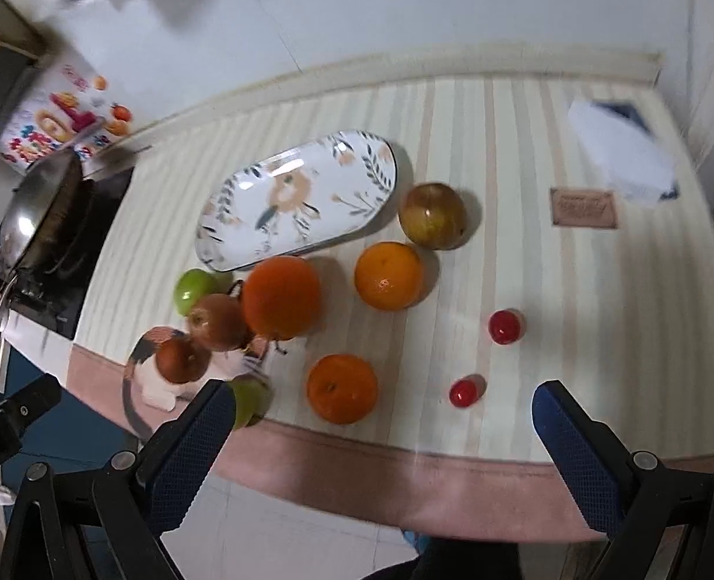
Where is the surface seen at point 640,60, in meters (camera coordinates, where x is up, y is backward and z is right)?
(0.314, -0.298, 0.381)

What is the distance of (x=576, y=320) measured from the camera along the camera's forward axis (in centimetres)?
27.8

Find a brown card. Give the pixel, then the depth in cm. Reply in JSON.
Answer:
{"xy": [584, 208], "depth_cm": 30.9}

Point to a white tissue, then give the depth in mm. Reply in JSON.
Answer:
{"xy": [619, 153], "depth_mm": 287}

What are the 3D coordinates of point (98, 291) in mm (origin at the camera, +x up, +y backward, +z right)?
(-6, -553, -489)

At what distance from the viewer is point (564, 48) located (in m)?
0.342

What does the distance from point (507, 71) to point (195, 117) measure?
1.838 feet

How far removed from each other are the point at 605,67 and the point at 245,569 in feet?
5.526

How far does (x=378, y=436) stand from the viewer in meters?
0.304

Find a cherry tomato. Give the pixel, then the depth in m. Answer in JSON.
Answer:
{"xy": [465, 393], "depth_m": 0.275}

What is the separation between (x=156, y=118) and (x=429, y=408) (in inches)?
29.23

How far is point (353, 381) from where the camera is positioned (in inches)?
11.38

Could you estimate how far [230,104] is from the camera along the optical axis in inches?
21.90

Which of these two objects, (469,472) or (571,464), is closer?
(571,464)

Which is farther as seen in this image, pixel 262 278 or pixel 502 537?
pixel 262 278

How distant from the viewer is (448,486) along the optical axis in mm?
267

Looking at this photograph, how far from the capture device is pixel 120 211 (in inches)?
24.43

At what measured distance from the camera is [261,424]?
347 mm

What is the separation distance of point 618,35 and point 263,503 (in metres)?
1.501

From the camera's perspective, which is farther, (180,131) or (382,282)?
(180,131)
